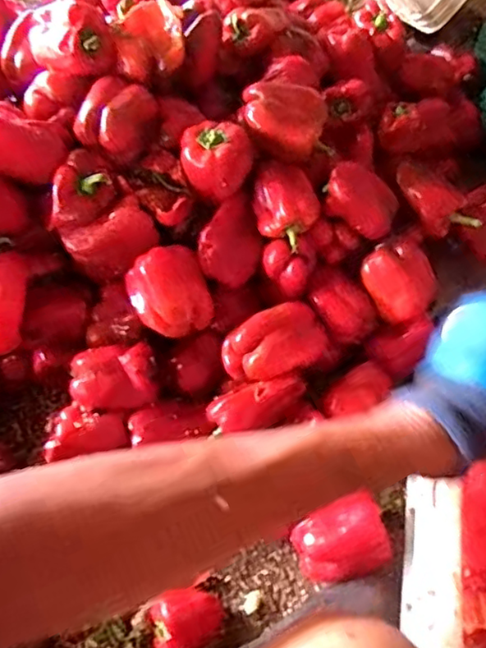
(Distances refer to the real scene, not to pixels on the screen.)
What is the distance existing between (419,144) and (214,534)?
74.5 cm

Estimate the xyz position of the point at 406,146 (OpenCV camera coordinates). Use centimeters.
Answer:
(25.2, -27.4, 87.8)

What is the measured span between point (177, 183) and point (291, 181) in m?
0.154

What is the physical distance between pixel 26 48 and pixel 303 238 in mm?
474

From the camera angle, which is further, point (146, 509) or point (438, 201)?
point (438, 201)

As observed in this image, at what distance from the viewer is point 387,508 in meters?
0.752

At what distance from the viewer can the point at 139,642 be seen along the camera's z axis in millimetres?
753

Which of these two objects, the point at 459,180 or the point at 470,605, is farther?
the point at 459,180

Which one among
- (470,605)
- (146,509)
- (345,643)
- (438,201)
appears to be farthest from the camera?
(438,201)

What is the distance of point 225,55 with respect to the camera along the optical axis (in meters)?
0.901

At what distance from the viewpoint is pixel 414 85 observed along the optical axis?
38.04 inches

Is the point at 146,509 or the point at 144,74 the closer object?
the point at 146,509

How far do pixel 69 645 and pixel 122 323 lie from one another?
38.5 centimetres

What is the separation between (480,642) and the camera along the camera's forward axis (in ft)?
1.461

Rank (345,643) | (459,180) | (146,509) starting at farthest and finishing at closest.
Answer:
(459,180), (146,509), (345,643)

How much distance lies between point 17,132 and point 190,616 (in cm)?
61.7

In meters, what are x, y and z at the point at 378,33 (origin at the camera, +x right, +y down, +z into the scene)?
(0.215, -0.462, 0.892)

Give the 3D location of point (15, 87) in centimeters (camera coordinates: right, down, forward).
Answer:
(-32.8, -34.5, 86.2)

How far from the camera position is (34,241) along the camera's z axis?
32.36 inches

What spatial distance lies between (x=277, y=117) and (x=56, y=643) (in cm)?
70.2

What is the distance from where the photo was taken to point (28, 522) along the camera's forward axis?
28.8cm

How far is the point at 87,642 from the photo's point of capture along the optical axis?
75.9cm

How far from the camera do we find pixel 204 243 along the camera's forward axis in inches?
31.04
